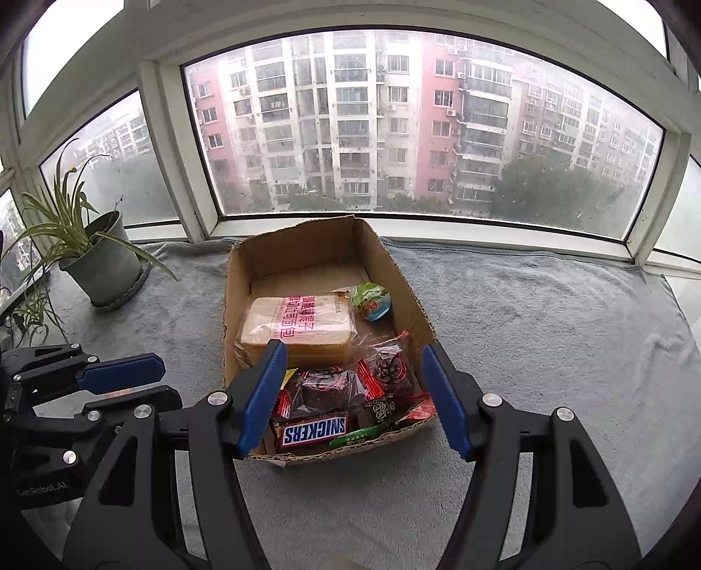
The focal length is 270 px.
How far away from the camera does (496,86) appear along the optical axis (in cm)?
24.9

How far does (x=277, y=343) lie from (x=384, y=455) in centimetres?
16.0

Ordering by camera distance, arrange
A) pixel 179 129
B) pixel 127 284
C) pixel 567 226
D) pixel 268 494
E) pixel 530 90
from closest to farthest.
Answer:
pixel 268 494, pixel 530 90, pixel 179 129, pixel 127 284, pixel 567 226

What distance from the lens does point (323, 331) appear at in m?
0.22

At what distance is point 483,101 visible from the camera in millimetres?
269

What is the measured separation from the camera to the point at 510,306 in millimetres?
301

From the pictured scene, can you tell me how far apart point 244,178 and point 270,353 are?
0.37 metres

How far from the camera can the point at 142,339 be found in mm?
284

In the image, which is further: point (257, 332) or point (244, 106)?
point (244, 106)

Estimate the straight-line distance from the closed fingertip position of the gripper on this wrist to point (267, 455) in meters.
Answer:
0.10

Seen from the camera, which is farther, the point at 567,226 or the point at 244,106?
the point at 567,226

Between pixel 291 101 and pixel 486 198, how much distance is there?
1.048 feet

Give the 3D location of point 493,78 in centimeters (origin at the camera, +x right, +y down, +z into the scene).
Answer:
(18.4, -25.7, 24.1)

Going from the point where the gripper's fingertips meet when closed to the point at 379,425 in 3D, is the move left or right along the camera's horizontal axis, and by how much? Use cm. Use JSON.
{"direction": "right", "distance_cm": 2.0}

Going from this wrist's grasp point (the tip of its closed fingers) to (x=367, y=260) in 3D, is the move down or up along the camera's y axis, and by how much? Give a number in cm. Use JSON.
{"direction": "up", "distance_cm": 5.8}

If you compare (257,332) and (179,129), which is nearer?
(257,332)

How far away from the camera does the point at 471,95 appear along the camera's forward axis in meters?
0.27

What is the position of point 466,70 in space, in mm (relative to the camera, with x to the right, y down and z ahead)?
(145, -260, 243)

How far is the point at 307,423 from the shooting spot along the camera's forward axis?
0.20 metres

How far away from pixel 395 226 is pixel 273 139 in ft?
0.74

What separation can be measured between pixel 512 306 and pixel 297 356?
267 mm

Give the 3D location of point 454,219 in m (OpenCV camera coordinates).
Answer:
(0.164, -0.093, 0.403)

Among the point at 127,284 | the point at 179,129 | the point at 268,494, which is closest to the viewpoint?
the point at 268,494

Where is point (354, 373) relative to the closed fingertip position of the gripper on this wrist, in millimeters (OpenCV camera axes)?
(1, 43, 85)

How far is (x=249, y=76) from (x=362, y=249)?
292 mm

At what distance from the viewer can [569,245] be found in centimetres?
36.3

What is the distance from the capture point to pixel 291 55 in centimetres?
25.2
